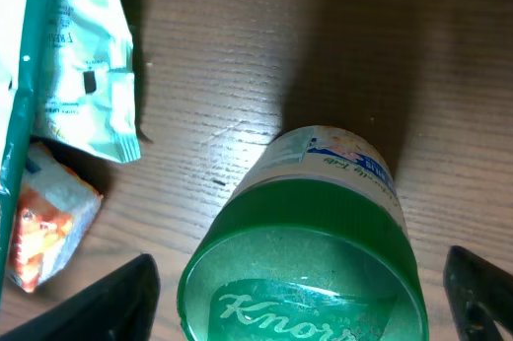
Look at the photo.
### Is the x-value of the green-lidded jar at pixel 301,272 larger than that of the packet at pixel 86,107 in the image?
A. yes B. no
A

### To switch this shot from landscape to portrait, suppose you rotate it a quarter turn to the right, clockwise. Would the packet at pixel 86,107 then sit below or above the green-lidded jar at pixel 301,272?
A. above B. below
A

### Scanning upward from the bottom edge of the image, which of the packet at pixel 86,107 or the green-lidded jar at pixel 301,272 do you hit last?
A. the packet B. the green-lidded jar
A

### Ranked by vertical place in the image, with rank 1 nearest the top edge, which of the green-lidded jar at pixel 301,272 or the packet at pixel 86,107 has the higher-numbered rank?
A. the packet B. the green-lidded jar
B

